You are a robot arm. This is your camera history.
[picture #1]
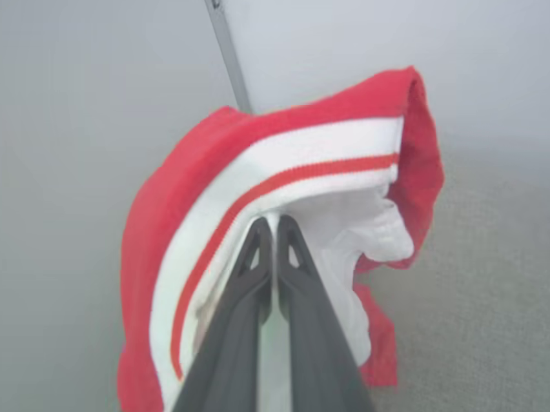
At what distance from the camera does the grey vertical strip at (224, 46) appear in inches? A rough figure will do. 19 inches.
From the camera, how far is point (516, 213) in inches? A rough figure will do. 11 inches.
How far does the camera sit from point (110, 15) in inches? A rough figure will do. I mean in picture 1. 13 inches.
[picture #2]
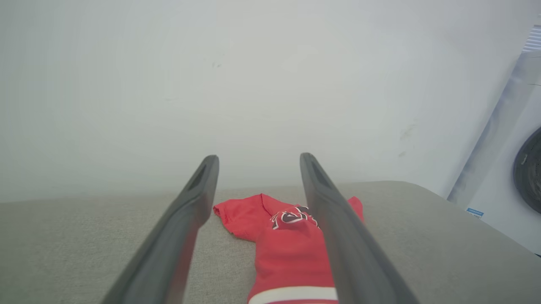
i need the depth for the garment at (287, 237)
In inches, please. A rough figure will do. 8 inches.
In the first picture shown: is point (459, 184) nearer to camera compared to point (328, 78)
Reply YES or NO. YES.
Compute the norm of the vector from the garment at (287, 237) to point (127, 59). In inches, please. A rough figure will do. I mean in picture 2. 19 inches.
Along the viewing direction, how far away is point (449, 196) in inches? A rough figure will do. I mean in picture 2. 43 inches.
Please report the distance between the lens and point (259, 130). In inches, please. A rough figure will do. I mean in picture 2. 23 inches.
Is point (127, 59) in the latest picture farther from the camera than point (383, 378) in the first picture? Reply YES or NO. YES.
